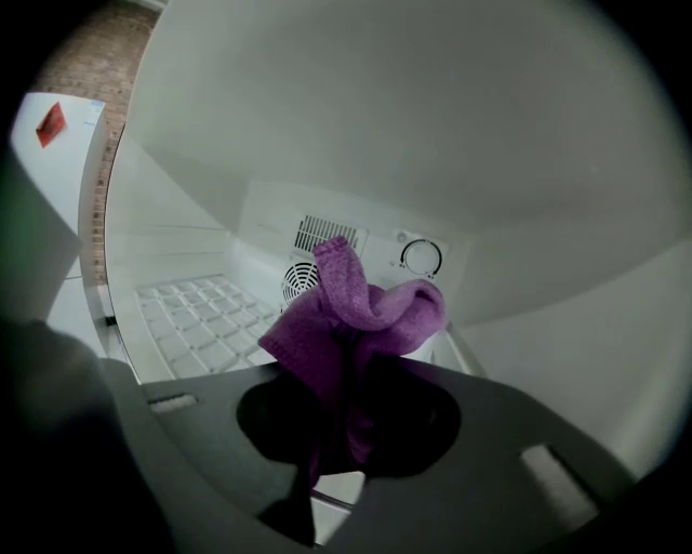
Q1. Depth-wise, the bunched purple cloth seen at x=361, y=310 or the point at x=424, y=249: which comes first?
A1. The bunched purple cloth seen at x=361, y=310.

Q2. Depth estimate for the point at x=242, y=235, please. Use cm.
A2. 24.1 centimeters.

Q3. Find the real distance, not the image one, between the point at x=424, y=249 and the bunched purple cloth seen at x=361, y=310. Use cm.
A3. 12.0 centimeters.

Q4. Which is at less depth: the point at x=283, y=324 or the point at x=273, y=292?
A4. The point at x=283, y=324.

